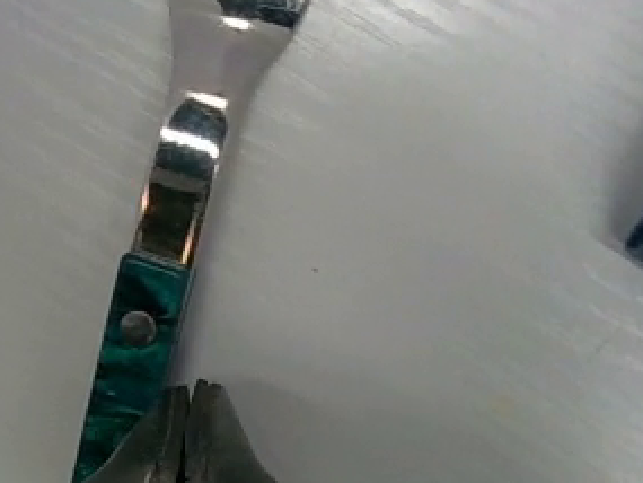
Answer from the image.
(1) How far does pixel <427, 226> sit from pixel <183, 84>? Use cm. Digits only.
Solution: 4.7
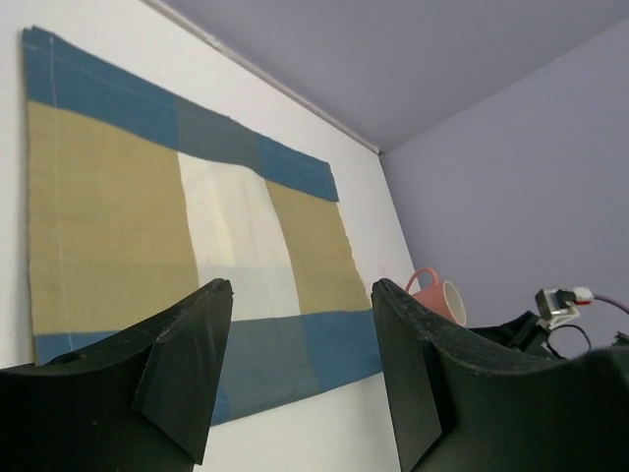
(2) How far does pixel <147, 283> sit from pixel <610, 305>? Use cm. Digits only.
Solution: 77.5
